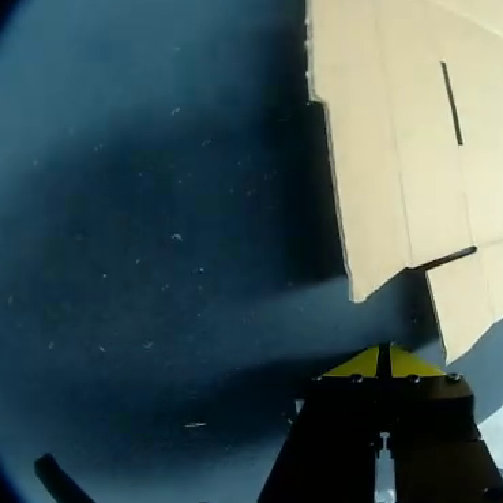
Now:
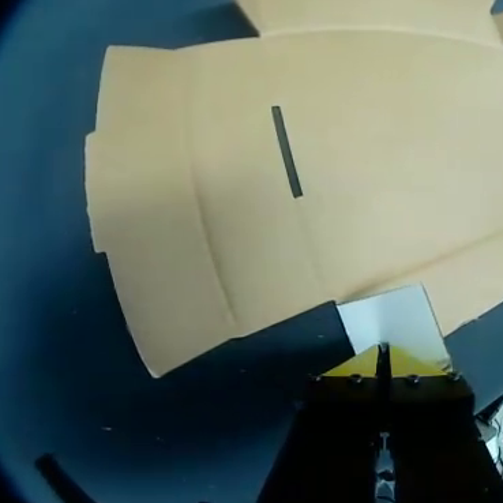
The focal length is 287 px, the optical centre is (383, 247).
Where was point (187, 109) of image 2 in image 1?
[369, 25]
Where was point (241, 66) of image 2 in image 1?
[413, 14]
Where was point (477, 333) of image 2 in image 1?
out of view
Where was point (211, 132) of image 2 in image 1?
[394, 58]
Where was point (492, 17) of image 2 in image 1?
out of view
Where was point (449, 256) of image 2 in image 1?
out of view
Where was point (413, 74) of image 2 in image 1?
out of view
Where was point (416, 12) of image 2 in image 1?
out of view
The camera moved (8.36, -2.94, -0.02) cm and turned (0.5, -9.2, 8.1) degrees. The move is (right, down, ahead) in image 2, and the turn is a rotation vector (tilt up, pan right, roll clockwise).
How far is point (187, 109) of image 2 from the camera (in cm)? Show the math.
Match in image 1: (369, 25)
Lens distortion: too large to triangulate
Depth by eye ≈ 9.5 cm
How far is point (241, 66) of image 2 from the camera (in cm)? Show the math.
Match in image 1: (413, 14)
Lens distortion: too large to triangulate
Depth by eye ≈ 10.5 cm
